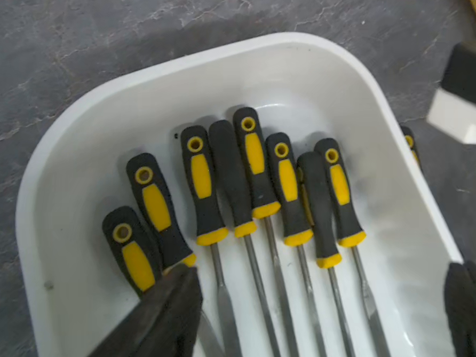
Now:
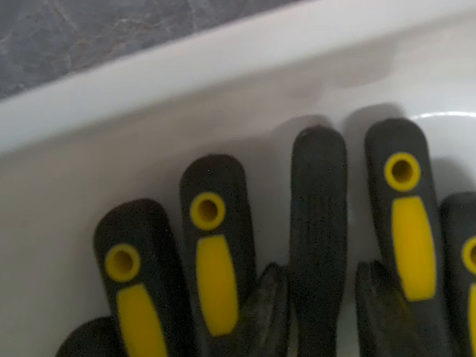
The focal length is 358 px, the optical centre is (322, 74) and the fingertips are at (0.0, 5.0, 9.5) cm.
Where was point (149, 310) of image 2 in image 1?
[158, 194]
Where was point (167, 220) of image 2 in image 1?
[157, 160]
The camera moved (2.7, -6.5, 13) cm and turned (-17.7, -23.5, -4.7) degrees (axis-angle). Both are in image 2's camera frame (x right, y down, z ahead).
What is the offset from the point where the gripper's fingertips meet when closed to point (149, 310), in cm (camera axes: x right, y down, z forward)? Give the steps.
Match in image 1: (158, 194)
Lens distortion: small
With the camera's turn undone = (158, 194) rotated by (17.7, 23.5, 4.7) degrees = (316, 66)
Shift in y = 66 - 310 = -244 px
Pixels from centre = 66 - 74 = -8 px
Depth = (focal length × move down - pixels from centre × move ahead) / shift = (358 × (-6.5) - (-8) × 13) / (-244) = (-2327 - (-104)) / (-244) = -2223 / (-244) = 9.1 cm
Right of the camera ≈ -4.4 cm
Down from the camera ≈ 5.6 cm
From the fingertips = (right, down, depth) - fingertips = (-4.4, 5.6, 9.1) - (0.0, 5.0, 9.5) = (-4.4, 0.6, -0.4) cm
Between the fingers? maybe
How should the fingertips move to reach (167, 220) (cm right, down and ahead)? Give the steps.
Match in image 1: (157, 160)
Lens distortion: small
With the camera's turn undone = (157, 160) rotated by (17.7, 23.5, 4.7) degrees = (315, 37)
Shift in y = 37 - 220 = -183 px
Pixels from centre = 37 - 74 = -37 px
Depth = (focal length × move down - pixels from centre × move ahead) / shift = (358 × (-6.5) - (-37) × 13) / (-183) = (-2327 - (-481)) / (-183) = -1846 / (-183) = 10.1 cm
Right of the camera ≈ -4.4 cm
Down from the camera ≈ 3.9 cm
From the fingertips = (right, down, depth) - fingertips = (-4.4, 3.9, 10.1) - (0.0, 5.0, 9.5) = (-4.4, -1.1, 0.6) cm
Between the fingers? maybe
